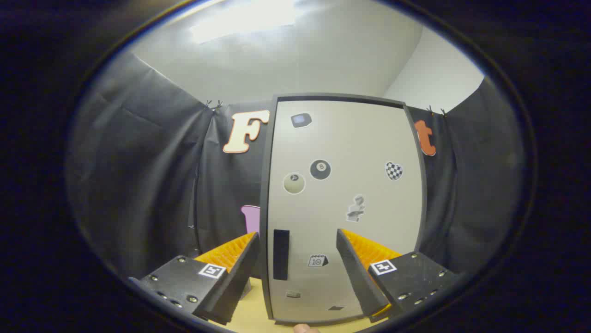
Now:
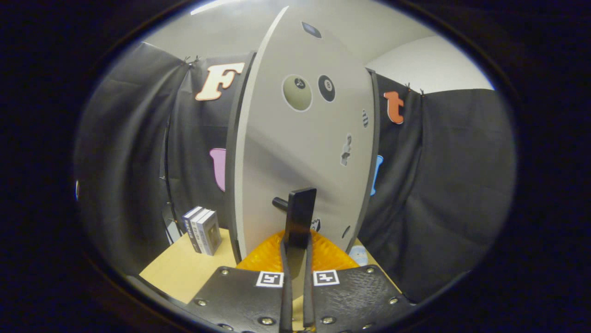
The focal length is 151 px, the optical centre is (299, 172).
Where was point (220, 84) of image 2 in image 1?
[247, 135]
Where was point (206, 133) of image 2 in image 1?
[236, 189]
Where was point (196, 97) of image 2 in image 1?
[224, 149]
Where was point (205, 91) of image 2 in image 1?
[232, 143]
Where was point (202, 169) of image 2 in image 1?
[233, 224]
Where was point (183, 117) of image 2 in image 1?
[211, 169]
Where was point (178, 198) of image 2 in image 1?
[207, 247]
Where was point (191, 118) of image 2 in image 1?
[220, 172]
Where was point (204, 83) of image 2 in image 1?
[230, 134]
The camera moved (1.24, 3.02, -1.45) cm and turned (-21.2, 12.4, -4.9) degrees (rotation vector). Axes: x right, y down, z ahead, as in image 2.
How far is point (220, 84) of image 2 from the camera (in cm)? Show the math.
In image 1: (247, 135)
Lens distortion: too large to triangulate
Estimated depth: about 63.9 cm
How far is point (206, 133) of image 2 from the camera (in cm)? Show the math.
In image 1: (236, 189)
Lens distortion: too large to triangulate
Estimated depth: about 69.7 cm
